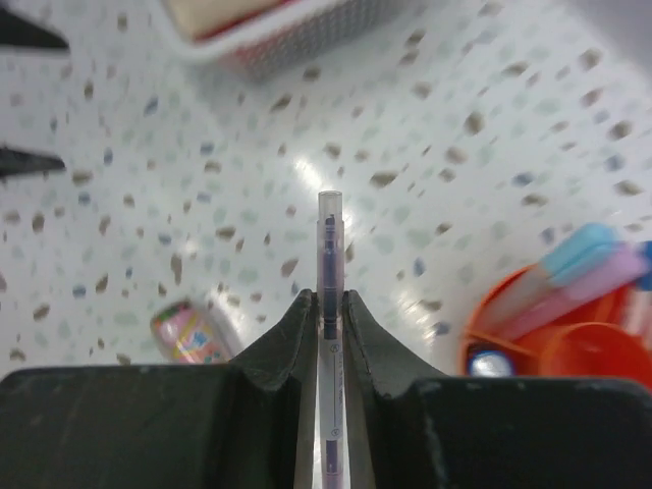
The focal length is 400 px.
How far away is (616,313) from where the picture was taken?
25.5cm

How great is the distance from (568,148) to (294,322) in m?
0.38

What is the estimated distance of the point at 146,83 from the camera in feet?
1.54

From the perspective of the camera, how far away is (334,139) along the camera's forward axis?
0.42 meters

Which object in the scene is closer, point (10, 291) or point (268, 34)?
point (268, 34)

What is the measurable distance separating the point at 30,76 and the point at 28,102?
3.6cm

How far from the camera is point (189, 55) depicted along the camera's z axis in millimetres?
358

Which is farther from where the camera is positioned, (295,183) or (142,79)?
(142,79)

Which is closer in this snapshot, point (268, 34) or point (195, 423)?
point (195, 423)

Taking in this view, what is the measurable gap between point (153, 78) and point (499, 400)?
0.54m

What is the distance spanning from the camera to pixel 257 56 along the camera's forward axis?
1.198ft

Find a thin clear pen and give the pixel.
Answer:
(328, 242)

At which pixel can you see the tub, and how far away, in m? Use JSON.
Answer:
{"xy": [545, 341], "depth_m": 0.251}

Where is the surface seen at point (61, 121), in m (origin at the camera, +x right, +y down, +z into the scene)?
(-0.326, -0.154, 0.474)

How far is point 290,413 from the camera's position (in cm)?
6.5

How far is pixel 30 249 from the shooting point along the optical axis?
17.27 inches

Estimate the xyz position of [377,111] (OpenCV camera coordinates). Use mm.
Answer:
(46, -147, 421)

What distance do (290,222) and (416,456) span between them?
37.2cm

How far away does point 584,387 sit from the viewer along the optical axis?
0.03 m
